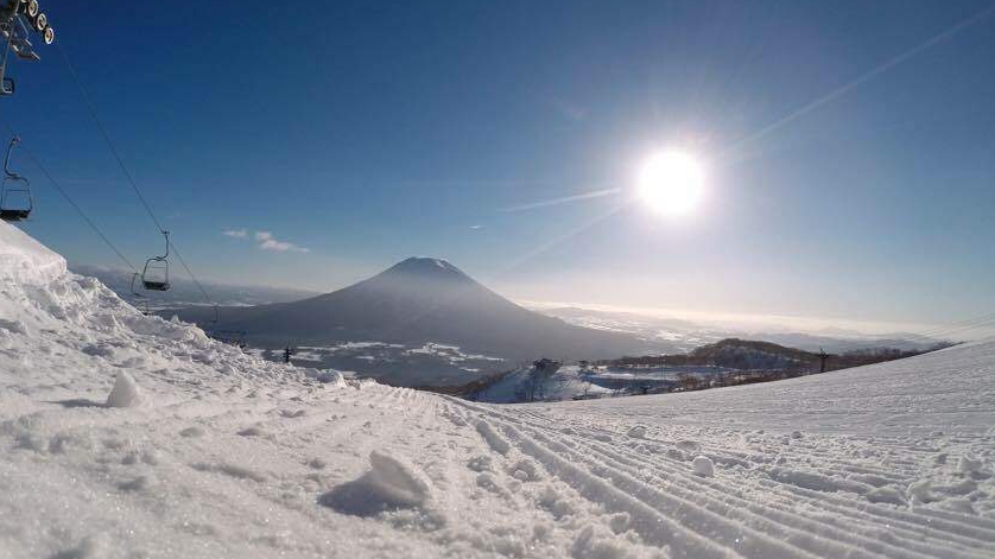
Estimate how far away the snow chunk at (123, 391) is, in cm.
314.6
